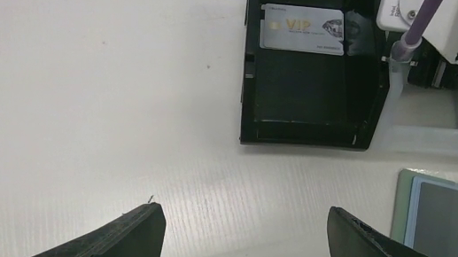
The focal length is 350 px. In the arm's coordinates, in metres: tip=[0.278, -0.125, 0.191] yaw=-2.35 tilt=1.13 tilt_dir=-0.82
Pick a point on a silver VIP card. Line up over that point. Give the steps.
Silver VIP card: pixel (291, 27)
Spot straight below the gripper: (236, 235)
Error right in the image ≈ 0.055 m
Error up in the image ≈ 0.219 m
Image right, in the arm's axes = (cos(yaw), sin(yaw)) = (cos(-2.35), sin(-2.35)) = (-0.703, -0.711)
Image up, in the arm's axes = (-sin(yaw), cos(yaw)) = (0.711, -0.703)
Move = error right · image right + error up · image up = 0.055 · (-0.703, -0.711) + 0.219 · (0.711, -0.703) = (0.117, -0.193) m
Goal = tip + move = (0.278, -0.125) + (0.117, -0.193) = (0.395, -0.318) m
Distance to move = √(0.117² + (-0.193)²) = 0.226 m
Lined up to begin with (within 0.02 m)? 0.226 ≥ 0.02, so no
